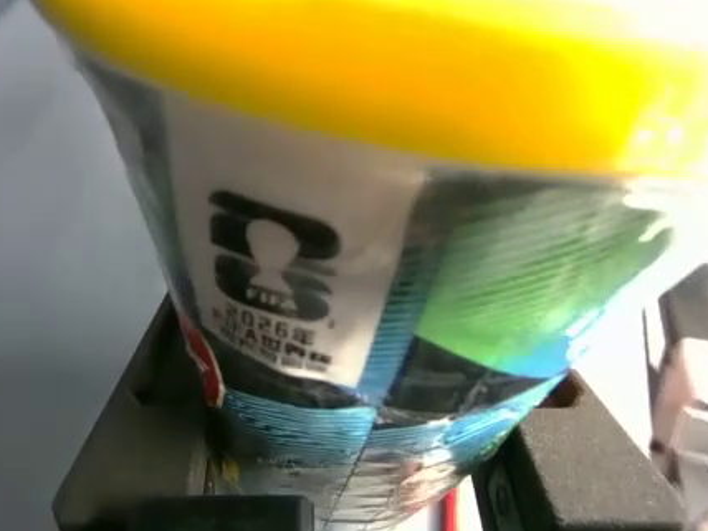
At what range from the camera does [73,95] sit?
0.30m

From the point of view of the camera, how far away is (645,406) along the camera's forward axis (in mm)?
455

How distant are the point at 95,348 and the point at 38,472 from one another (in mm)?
52

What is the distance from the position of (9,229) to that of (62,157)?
5.1 cm

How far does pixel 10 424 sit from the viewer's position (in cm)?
19.8

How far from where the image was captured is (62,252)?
0.792 ft

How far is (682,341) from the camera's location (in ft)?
1.45

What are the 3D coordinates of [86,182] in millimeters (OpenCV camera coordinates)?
(-138, -43, 266)

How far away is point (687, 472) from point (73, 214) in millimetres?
435

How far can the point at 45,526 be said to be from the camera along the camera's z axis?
0.18 metres

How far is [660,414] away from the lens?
43.9 cm

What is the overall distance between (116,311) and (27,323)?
0.123ft

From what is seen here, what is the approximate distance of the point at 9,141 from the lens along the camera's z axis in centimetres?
27.1

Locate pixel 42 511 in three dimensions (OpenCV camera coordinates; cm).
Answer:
(-11.4, 9.0, 18.5)

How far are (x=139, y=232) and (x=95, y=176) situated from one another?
45mm

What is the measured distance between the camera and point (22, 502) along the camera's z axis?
0.18 meters

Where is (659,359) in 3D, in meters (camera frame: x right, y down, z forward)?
(0.241, 0.075, 0.457)
